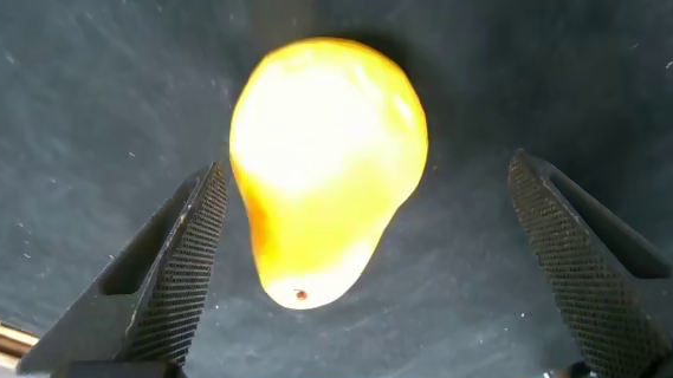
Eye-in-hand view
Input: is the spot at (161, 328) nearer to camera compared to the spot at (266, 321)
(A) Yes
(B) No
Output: A
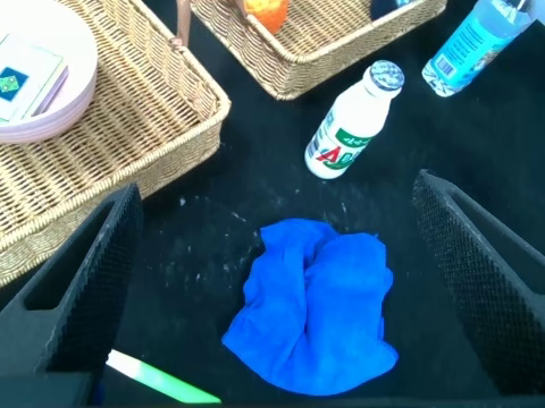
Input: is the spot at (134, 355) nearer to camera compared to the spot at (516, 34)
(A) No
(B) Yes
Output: B
